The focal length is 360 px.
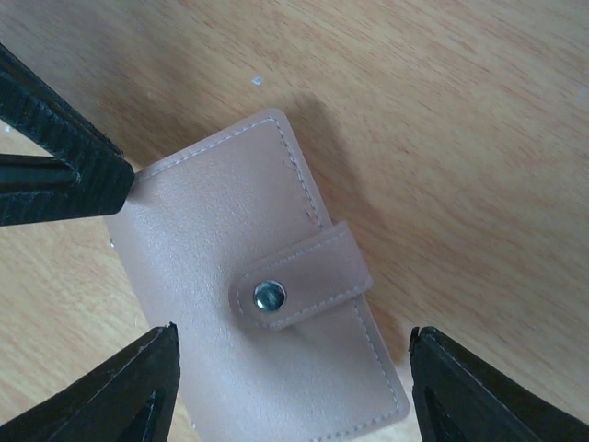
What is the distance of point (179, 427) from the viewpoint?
0.150 metres

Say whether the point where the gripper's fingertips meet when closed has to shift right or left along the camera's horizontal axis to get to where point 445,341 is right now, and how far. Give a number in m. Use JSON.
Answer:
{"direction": "right", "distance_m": 0.035}

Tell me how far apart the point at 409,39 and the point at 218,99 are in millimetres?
69

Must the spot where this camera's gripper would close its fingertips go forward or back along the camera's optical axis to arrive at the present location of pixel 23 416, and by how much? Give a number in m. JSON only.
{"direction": "back", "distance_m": 0.040}

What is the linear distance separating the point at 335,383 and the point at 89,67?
15.0cm

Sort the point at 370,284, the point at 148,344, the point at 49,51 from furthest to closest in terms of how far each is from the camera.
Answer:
the point at 49,51 > the point at 370,284 > the point at 148,344

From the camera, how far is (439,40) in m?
0.115

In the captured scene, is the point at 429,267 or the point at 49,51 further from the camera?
the point at 49,51

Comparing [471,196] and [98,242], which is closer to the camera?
[471,196]

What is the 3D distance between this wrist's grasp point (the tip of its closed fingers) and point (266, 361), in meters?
0.020

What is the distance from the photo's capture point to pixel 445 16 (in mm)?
114

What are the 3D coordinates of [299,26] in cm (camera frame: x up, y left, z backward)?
(6.6, -0.3, -12.4)

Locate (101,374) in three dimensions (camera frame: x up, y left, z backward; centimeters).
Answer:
(-3.0, 3.6, -6.8)

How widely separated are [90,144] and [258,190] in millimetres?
47

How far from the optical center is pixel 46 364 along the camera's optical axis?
164 mm

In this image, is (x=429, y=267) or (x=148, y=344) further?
(x=429, y=267)

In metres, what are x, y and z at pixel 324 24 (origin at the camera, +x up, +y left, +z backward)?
(0.066, -0.011, -0.122)

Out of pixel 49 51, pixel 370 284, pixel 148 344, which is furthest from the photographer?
pixel 49 51

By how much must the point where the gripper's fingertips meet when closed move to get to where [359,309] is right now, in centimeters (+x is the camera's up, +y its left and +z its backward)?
(0.7, -2.0, -1.3)

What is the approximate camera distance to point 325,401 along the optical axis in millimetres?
110

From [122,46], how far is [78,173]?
0.231 feet

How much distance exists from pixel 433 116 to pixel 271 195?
0.193ft

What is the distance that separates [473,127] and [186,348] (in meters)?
0.115

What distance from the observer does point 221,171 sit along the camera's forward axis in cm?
11.1

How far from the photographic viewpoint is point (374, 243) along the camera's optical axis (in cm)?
12.5

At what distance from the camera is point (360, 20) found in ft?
0.392

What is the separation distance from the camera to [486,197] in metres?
0.116
